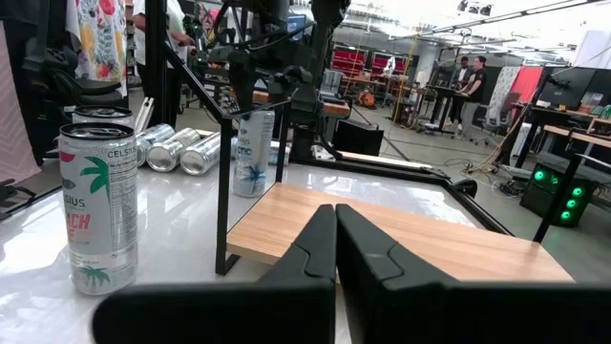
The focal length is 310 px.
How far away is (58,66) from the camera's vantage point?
0.752 metres

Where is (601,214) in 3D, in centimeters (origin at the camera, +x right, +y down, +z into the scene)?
(322.7, 46.5, 331.1)

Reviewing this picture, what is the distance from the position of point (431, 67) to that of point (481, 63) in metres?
0.670

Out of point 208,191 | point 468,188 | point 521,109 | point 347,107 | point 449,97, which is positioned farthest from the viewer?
point 449,97

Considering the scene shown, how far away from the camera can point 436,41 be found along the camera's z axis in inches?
175.55

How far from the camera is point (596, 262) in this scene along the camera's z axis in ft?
7.329

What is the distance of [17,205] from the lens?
416mm

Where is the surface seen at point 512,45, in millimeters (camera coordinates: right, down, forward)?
(2935, -1790, 4311)

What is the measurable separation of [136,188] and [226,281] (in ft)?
0.453

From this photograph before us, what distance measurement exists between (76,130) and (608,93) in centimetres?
468.0

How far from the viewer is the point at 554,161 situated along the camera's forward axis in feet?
10.000

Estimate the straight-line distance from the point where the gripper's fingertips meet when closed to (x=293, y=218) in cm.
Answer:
30.5

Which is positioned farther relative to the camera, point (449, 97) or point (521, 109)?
point (449, 97)

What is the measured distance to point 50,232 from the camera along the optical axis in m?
0.379

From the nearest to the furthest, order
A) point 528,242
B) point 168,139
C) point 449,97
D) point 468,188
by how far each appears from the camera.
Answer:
1. point 528,242
2. point 168,139
3. point 468,188
4. point 449,97

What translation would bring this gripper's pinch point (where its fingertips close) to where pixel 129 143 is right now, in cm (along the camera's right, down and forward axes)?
(-16.5, -4.3, 16.0)

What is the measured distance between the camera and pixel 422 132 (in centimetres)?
479.3

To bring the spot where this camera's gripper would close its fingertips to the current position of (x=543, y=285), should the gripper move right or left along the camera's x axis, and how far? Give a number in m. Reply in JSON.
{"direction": "right", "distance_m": 0.017}

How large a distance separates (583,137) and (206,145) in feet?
11.238

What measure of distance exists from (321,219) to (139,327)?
6.1cm

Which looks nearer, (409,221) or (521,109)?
(409,221)

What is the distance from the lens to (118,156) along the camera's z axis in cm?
26.0

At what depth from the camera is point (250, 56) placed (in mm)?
447

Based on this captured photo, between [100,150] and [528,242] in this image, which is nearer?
[100,150]

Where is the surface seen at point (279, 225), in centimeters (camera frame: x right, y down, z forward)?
(-3.3, 6.7, 38.8)

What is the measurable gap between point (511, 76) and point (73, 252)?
16.370 ft

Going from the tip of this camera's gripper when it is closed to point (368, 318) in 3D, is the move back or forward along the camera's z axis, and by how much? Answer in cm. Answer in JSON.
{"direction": "back", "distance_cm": 4.0}
